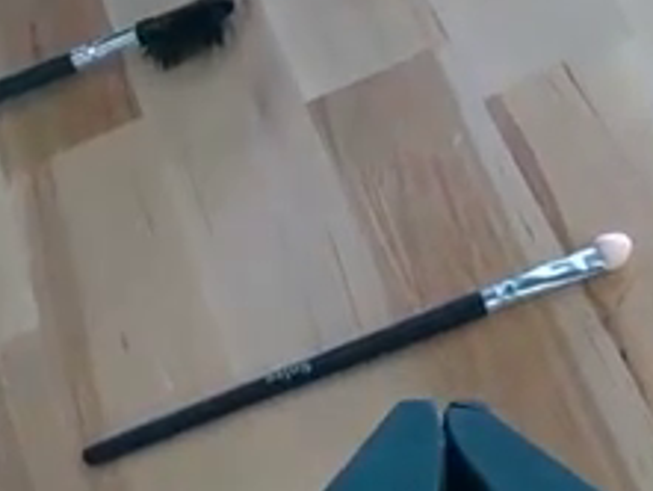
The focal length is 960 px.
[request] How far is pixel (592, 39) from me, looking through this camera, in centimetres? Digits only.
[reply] 25.9
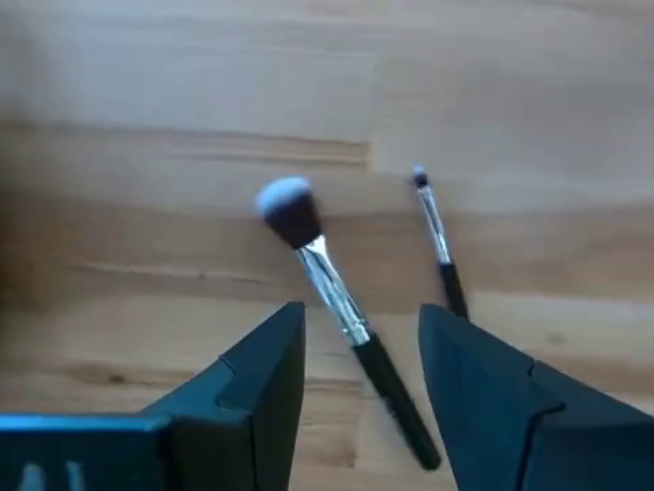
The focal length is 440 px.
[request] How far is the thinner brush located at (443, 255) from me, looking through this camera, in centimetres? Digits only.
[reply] 17.5
